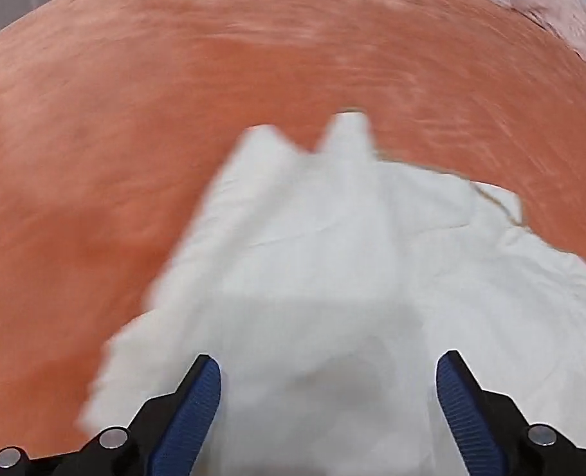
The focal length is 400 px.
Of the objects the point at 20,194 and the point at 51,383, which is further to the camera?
the point at 20,194

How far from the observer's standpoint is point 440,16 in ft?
1.968

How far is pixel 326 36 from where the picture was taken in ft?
1.311

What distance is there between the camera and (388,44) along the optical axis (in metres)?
0.438

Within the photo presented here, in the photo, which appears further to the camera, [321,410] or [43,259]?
[43,259]

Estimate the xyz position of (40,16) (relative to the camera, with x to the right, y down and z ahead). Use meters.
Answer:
(-0.273, -0.235, 0.307)

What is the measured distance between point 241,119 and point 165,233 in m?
0.114

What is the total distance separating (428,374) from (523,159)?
325mm

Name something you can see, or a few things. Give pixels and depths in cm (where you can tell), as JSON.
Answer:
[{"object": "cream quilted garment", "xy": [391, 299]}, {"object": "orange bedspread", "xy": [69, 157], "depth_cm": 21.7}]

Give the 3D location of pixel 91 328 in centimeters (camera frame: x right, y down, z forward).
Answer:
(-9.6, 4.1, 16.7)

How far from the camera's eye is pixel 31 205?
192 millimetres

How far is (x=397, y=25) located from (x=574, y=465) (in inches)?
22.43

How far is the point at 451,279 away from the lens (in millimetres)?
182

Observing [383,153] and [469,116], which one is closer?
[383,153]

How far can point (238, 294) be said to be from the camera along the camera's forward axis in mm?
158

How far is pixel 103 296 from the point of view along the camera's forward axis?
0.178 m

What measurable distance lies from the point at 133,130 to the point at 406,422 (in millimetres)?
235

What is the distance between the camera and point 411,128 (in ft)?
1.098
